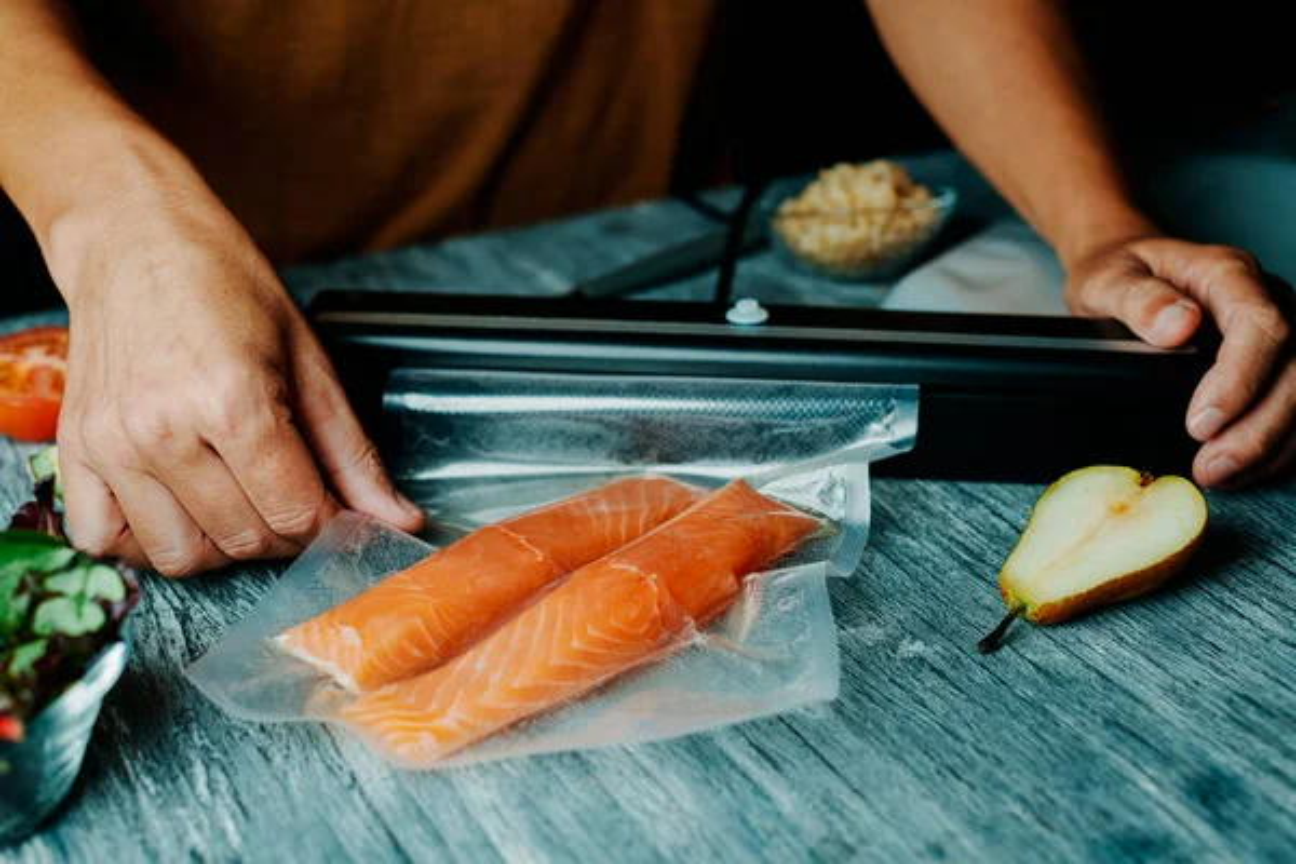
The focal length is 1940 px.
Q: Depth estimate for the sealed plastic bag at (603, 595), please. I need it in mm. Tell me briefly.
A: The sealed plastic bag at (603, 595) has a depth from the camera of 670 millimeters.
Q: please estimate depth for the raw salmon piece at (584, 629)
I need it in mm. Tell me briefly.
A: The z-distance from the camera to the raw salmon piece at (584, 629) is 658 millimeters.
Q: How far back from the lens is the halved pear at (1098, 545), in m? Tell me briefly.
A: The camera sees the halved pear at (1098, 545) at a depth of 0.694 meters.
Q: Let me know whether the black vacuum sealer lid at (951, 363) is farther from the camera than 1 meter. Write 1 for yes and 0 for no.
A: 0
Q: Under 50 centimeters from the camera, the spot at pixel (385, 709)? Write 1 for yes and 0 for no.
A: 0
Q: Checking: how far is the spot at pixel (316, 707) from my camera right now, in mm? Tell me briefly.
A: The camera sees the spot at pixel (316, 707) at a depth of 651 millimeters.
